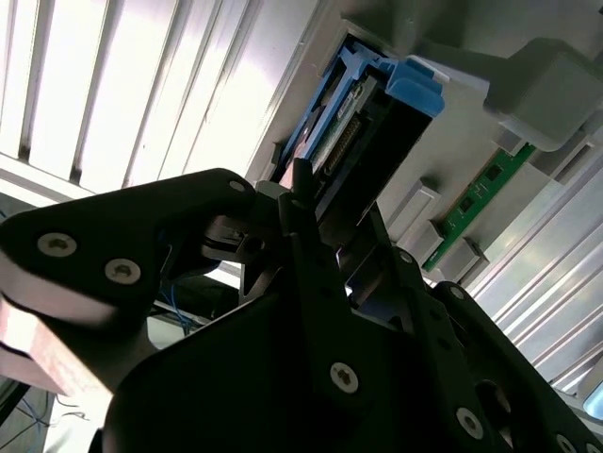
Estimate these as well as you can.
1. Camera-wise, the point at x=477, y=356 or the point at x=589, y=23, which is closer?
That's the point at x=477, y=356.
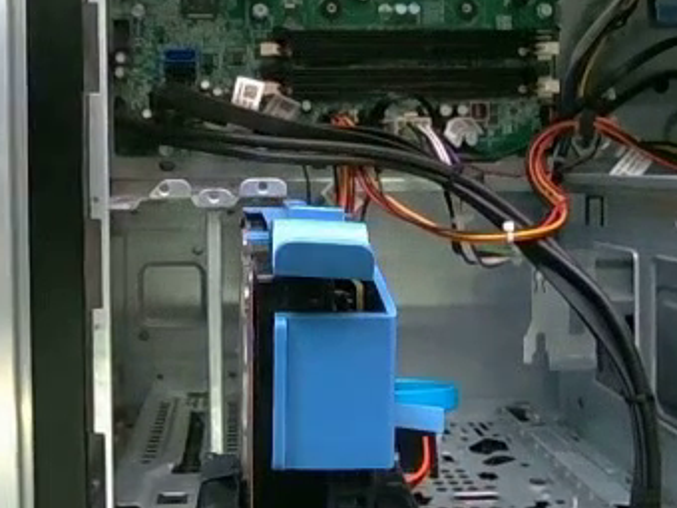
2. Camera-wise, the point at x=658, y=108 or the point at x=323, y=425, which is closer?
That's the point at x=323, y=425.
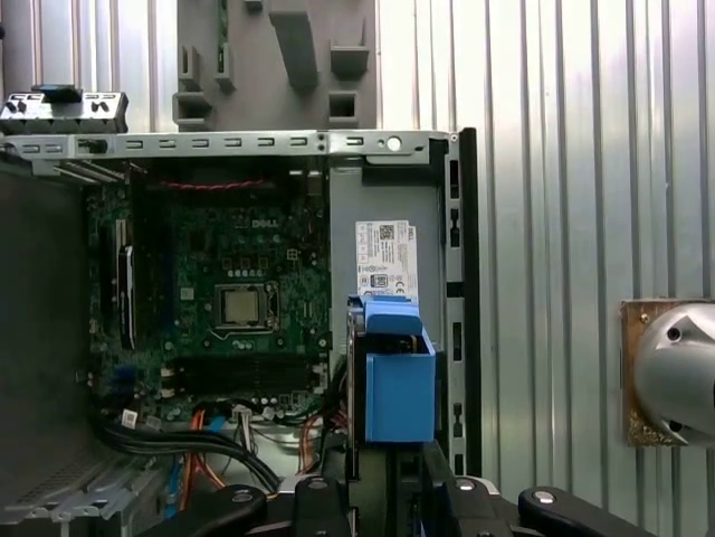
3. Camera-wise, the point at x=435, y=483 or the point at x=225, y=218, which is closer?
That's the point at x=435, y=483.
